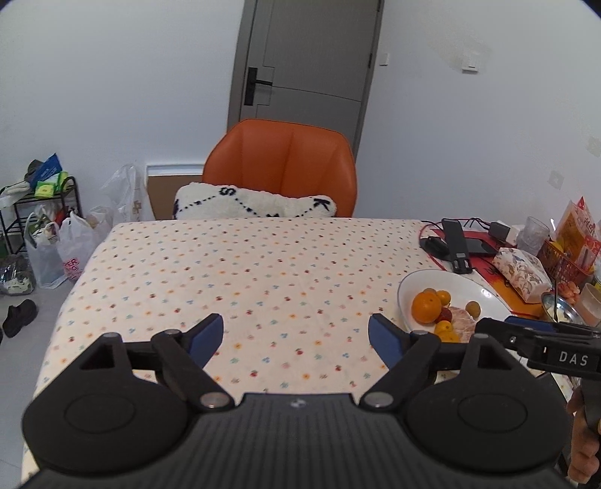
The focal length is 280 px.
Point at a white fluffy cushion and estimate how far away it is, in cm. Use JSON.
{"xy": [197, 201], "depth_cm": 75.2}
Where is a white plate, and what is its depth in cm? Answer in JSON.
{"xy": [462, 289], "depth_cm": 38.9}
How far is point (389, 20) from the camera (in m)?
1.260
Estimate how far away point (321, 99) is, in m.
1.570
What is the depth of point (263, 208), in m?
0.781
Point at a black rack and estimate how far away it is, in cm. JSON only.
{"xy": [70, 189], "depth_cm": 124.5}
